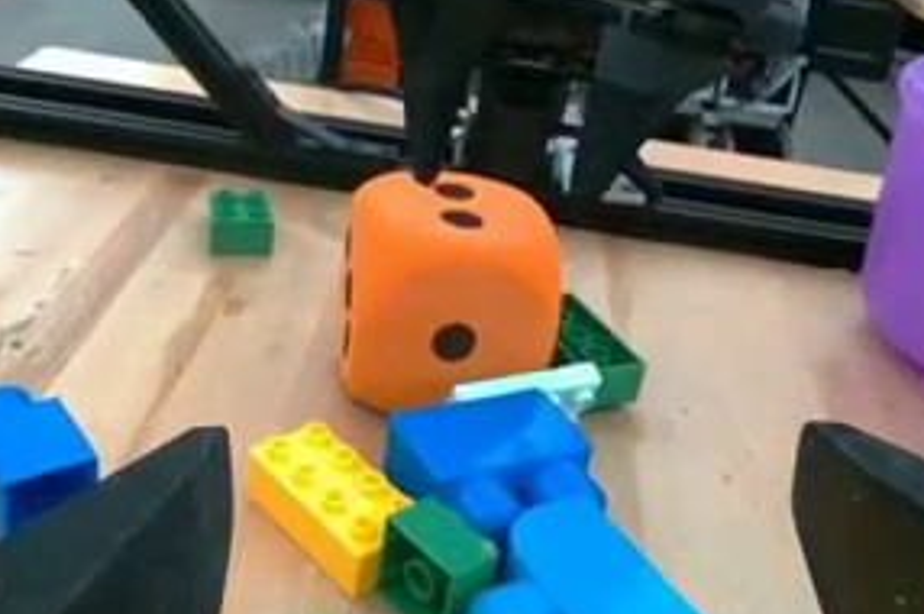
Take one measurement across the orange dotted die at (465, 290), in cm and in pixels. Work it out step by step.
True size ≈ 8.4 cm
Endpoints: (344, 290), (560, 290)
Size in the image = 560 - 344 = 216 px
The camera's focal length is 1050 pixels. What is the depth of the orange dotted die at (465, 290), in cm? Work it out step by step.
Distance from the camera = focal length × true size / size in the image = 1050 × 8.4 / 216 = 40.8 cm
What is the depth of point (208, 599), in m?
0.096
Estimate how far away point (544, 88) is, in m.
0.582
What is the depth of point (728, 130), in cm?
213.0
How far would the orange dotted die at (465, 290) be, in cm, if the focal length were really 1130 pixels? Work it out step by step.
Distance from the camera = focal length × true size / size in the image = 1130 × 8.4 / 216 = 43.9 cm
